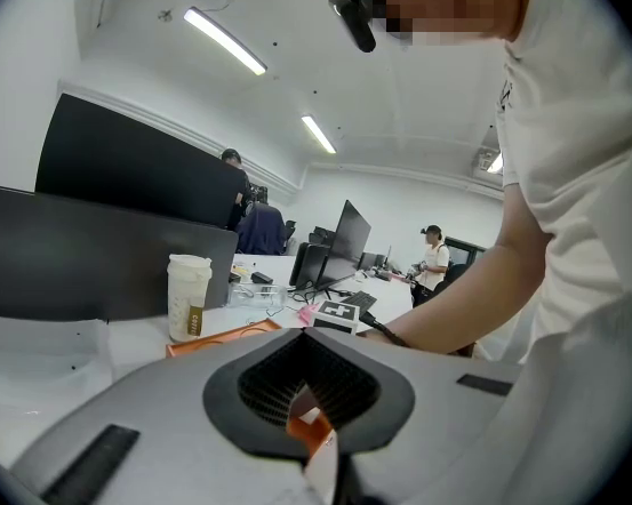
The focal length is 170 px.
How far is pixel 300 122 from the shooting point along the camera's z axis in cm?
324.6

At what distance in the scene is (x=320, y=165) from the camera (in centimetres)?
418.1

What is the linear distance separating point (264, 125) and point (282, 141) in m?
0.629

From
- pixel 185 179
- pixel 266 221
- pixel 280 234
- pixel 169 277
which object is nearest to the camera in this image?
pixel 169 277

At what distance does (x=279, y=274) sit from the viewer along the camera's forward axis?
3.397ft

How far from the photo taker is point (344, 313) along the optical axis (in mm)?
242

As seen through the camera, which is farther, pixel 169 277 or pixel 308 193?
pixel 308 193

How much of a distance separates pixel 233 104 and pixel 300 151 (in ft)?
6.970

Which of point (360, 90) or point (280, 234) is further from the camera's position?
point (360, 90)

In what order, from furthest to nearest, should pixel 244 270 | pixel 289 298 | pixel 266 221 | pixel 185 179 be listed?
1. pixel 266 221
2. pixel 244 270
3. pixel 289 298
4. pixel 185 179

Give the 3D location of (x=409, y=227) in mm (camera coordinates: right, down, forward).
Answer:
(2035, -510, 3496)

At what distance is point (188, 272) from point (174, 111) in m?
3.384

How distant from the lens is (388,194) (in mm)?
3671

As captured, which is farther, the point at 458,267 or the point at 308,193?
the point at 308,193

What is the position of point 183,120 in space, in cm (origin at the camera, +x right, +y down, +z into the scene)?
(-216.8, -217.3, 190.4)

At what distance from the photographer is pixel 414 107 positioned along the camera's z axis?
2.157 meters

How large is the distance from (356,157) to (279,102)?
2.229 m

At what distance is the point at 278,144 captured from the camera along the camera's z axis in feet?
11.912

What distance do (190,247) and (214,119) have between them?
346.4 centimetres

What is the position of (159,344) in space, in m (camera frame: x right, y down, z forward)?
(-0.329, 0.206, 0.264)

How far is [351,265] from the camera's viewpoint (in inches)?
42.07

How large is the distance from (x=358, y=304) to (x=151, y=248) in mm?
926

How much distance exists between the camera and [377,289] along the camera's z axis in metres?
1.457
